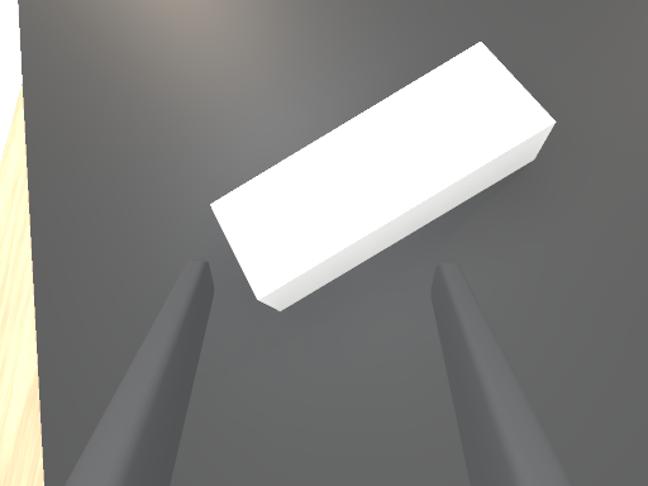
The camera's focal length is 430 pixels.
How far is the spot at (460, 67) from me, looking through this camera, in centimeters?
Answer: 20.0 centimetres.
Please identify which of the block at (381, 176) and the spot at (19, 166) is nearest the camera.
Answer: The block at (381, 176).
Estimate, in the real 3D scene, the distance from the spot at (104, 343) to the block at (381, 176). (Unit: centimeters)
Answer: 17.3 centimetres.
Which object has the greater depth, the spot at (451, 82) or the spot at (104, 343)?
Answer: The spot at (104, 343).
I'm checking: the spot at (429, 33) further than 10 centimetres from the camera?
Answer: Yes.
Can you estimate how far the spot at (19, 166) is from the spot at (451, 82), in centimeters?
Answer: 27.2 centimetres.
